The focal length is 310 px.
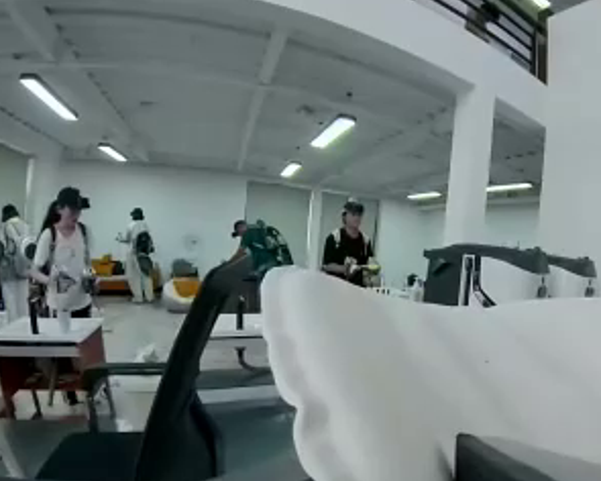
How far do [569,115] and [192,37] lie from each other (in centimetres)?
320.9

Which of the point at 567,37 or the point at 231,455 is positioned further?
the point at 567,37

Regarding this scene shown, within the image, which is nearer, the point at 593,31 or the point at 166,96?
the point at 593,31

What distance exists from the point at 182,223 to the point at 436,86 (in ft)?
15.771

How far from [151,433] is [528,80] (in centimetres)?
320.1

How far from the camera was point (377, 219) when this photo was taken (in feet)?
17.625

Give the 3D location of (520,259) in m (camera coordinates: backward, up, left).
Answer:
(-1.246, -0.073, -1.065)

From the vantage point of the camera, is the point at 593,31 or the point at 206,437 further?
the point at 593,31

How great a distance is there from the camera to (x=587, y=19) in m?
1.671

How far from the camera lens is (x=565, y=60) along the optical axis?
76.35 inches

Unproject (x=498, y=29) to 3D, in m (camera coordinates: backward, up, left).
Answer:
(-2.193, 2.050, -1.603)

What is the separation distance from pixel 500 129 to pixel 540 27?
122.0 cm

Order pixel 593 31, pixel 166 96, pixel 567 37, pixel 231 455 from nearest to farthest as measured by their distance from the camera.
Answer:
1. pixel 231 455
2. pixel 593 31
3. pixel 567 37
4. pixel 166 96

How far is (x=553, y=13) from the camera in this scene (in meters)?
2.237

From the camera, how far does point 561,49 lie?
1983 mm

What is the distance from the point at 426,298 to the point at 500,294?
1.554 ft

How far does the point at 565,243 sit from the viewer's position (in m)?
1.830

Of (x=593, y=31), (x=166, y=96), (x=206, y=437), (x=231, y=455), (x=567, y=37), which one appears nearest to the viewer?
(x=206, y=437)

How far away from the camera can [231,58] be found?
2755 mm

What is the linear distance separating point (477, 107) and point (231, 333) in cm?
228.6

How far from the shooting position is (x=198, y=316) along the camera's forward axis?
406mm

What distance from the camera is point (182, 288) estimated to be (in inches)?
214.04

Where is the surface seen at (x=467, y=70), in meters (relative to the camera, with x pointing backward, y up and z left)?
(-1.937, 1.322, -1.122)
